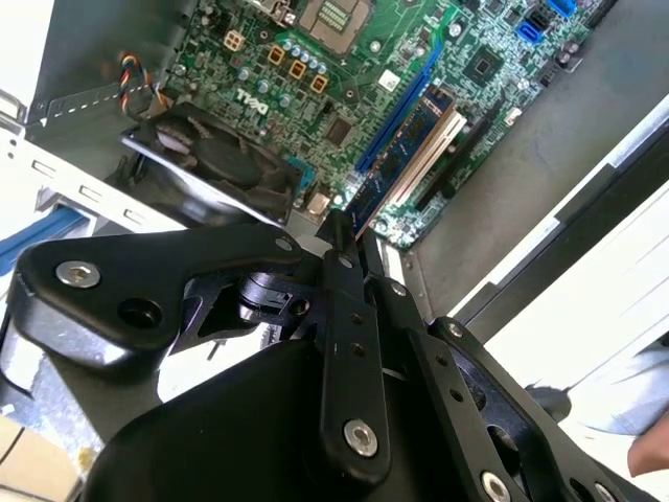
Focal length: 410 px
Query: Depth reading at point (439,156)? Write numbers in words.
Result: thirty-three centimetres
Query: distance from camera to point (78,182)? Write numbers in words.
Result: nineteen centimetres
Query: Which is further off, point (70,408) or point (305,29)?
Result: point (305,29)
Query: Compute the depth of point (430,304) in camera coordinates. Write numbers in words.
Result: thirty-one centimetres
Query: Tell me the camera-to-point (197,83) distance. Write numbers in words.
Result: thirty-one centimetres
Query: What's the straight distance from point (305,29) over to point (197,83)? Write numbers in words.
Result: nine centimetres
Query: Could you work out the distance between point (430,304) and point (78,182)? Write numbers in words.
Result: twenty-three centimetres
